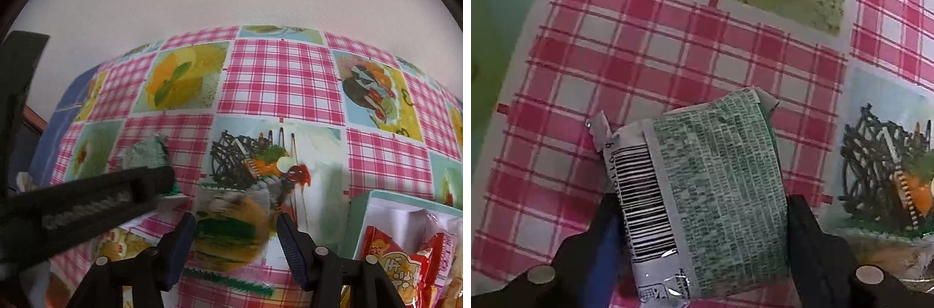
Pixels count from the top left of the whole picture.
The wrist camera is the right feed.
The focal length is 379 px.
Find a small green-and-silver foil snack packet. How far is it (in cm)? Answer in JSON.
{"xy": [710, 199], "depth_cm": 10.6}
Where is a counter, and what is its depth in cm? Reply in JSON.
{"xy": [689, 34], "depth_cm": 14.2}
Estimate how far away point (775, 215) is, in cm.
10.9
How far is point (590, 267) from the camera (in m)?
0.08
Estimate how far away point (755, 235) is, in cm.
10.6
